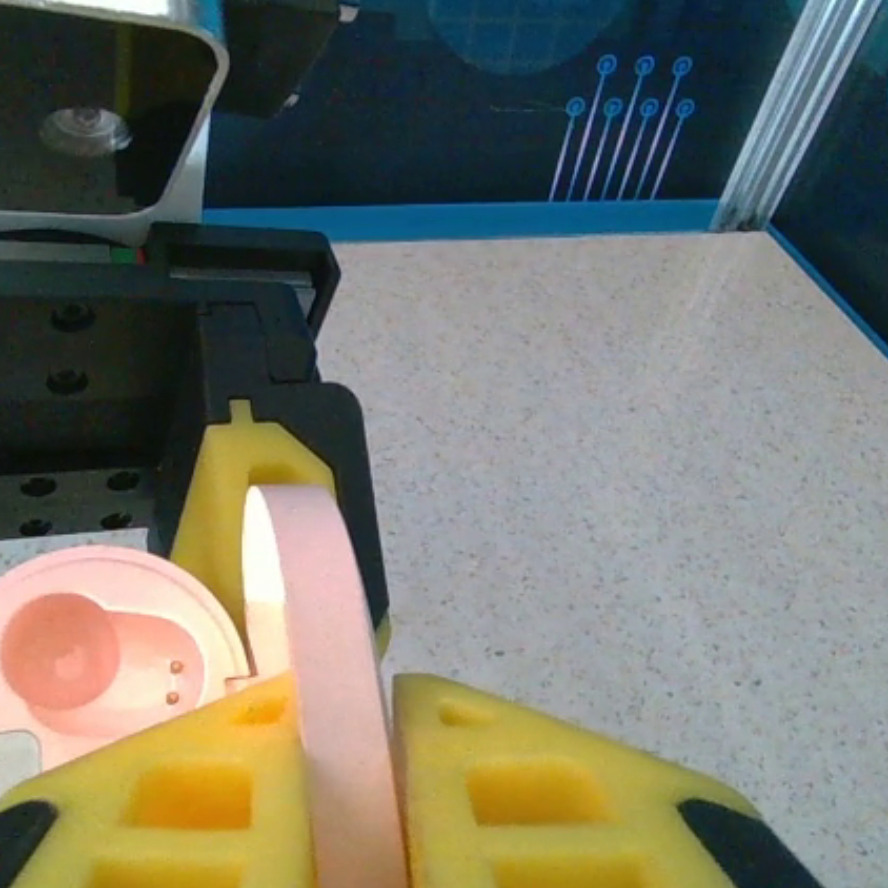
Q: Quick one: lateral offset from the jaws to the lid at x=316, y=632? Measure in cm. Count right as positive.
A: -0.4
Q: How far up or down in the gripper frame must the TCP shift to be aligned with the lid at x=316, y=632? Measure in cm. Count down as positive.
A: -1.9
